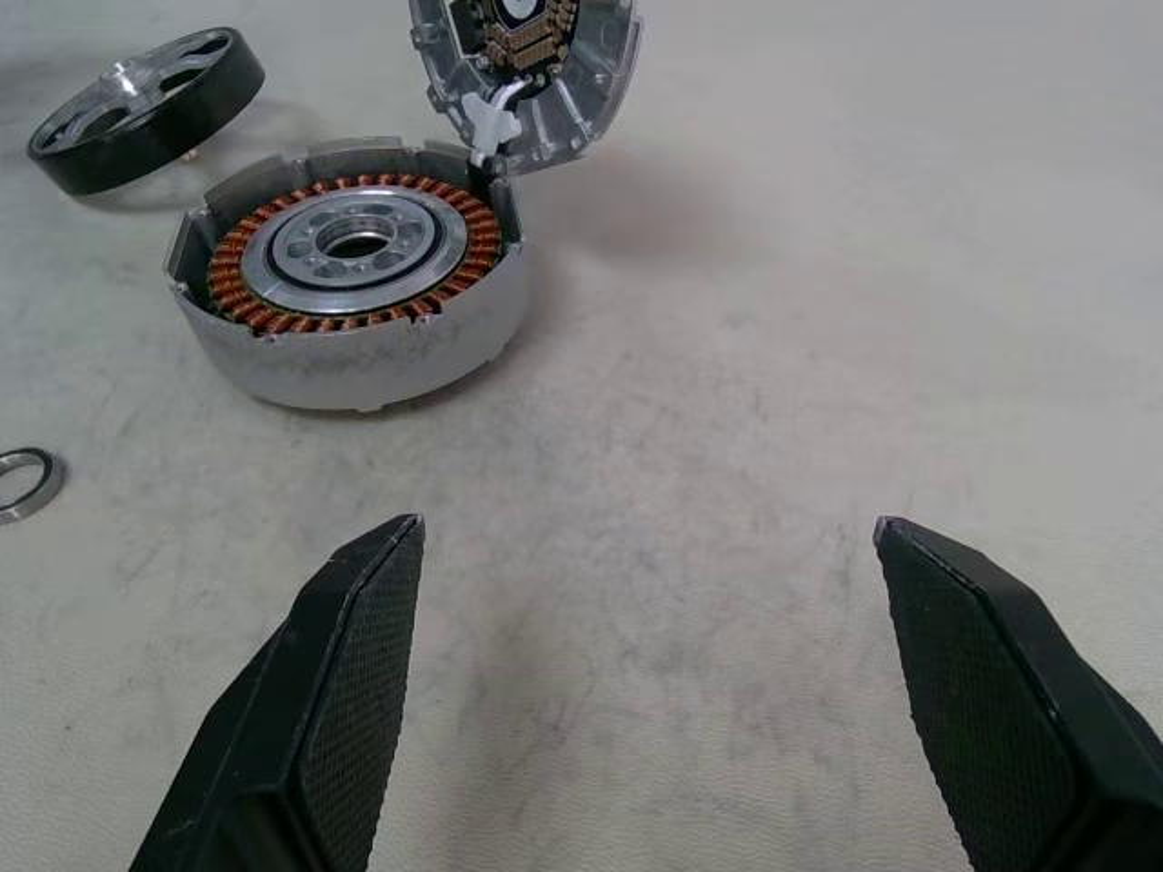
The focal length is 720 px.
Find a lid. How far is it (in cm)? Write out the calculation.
Location: (531, 73)
Opposite edges: (429, 87), (626, 87)
Span in the image = 626 - 429 = 197 px
Real span ≈ 5.5 cm
Depth = focal length * real span / span in the image = 720 * 5.5 / 197 = 20.1 cm
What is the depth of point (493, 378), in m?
0.18
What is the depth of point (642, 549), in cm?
15.1
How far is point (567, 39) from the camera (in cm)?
18.9
